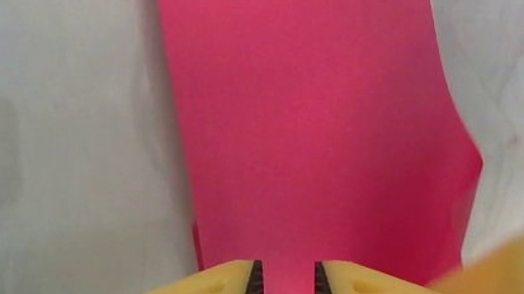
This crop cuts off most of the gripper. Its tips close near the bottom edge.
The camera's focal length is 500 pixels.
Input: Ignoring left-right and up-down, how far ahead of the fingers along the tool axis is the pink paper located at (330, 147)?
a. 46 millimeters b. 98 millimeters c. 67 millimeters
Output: a
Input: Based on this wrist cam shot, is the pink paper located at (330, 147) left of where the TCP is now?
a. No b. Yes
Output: a
